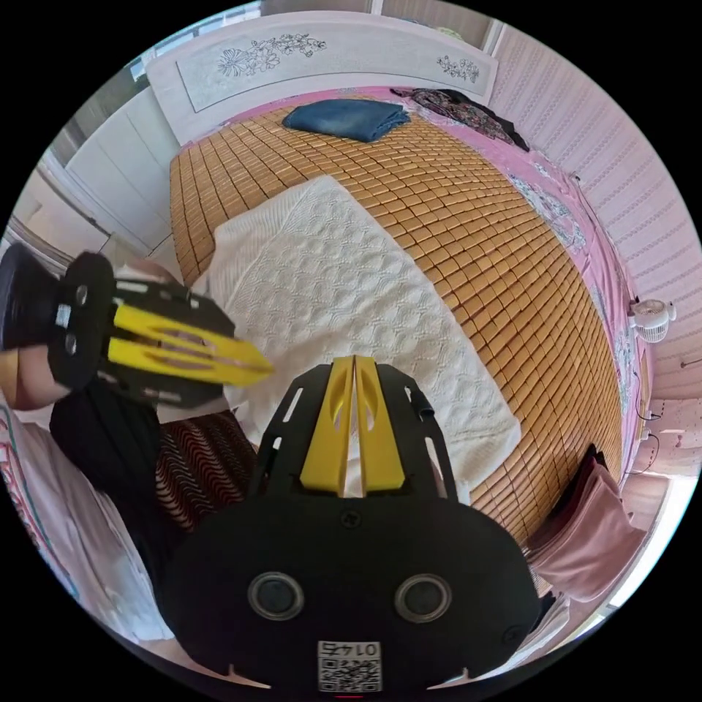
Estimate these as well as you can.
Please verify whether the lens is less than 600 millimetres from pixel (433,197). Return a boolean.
true
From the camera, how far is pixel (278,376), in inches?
9.4 inches
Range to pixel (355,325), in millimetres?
252 millimetres
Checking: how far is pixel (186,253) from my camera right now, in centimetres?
27.1 centimetres
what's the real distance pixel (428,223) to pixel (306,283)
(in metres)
0.240 metres
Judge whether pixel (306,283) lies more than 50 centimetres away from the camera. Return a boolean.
false
